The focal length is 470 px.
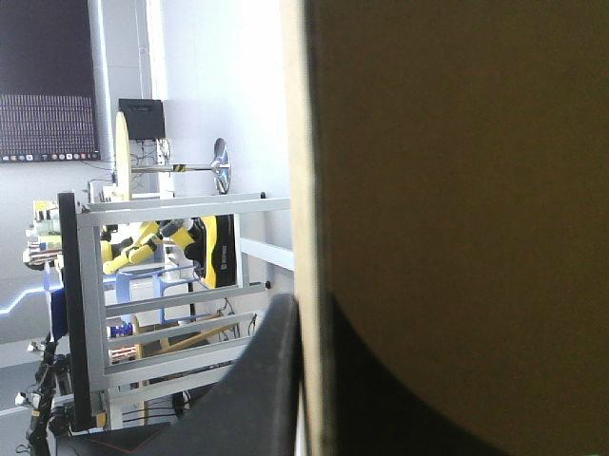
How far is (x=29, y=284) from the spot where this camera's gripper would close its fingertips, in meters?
4.34

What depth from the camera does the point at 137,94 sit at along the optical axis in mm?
4041

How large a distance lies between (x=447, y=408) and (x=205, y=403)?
0.242 ft

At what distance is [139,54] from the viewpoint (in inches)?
159.25

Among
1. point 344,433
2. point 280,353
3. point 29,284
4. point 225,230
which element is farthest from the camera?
point 29,284

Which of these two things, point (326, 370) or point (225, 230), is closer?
point (326, 370)

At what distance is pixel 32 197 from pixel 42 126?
22.51 inches

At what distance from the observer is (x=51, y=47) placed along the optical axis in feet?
12.53

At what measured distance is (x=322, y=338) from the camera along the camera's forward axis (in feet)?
0.30

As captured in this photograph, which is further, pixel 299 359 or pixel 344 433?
pixel 299 359

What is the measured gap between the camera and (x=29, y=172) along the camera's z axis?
380.5 centimetres

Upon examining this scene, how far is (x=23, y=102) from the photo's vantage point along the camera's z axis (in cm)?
375.0

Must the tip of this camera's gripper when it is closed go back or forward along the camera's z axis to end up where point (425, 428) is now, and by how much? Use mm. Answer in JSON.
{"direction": "back", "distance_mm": 57}

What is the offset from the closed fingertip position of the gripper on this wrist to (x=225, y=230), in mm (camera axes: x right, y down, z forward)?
(-364, 93, 2159)

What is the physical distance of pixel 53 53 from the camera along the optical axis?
150.70 inches

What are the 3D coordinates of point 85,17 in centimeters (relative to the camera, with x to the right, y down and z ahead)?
(-177.2, -154.4, 391.1)

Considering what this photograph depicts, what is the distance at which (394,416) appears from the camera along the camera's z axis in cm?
6.7

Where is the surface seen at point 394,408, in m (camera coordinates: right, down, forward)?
(0.014, 0.030, 0.069)

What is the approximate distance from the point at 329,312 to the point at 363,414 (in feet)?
0.11

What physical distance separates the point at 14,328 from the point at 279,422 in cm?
443.9

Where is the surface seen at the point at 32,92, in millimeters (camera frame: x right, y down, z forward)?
(-2125, -893, 3776)

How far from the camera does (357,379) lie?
0.08 meters

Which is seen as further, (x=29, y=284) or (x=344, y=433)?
(x=29, y=284)

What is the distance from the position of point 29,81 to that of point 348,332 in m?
4.37

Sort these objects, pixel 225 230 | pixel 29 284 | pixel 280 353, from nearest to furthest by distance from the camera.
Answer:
pixel 280 353
pixel 225 230
pixel 29 284

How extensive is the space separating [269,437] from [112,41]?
4416 mm
